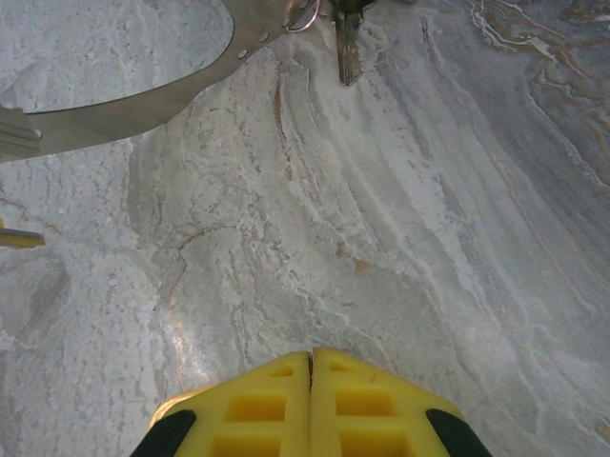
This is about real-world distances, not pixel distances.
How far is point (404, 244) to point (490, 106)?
0.052 m

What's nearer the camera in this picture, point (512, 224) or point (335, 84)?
point (512, 224)

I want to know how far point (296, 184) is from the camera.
0.120 m

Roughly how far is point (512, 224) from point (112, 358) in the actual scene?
0.124 m

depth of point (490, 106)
0.114 m

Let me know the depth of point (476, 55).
0.121 m

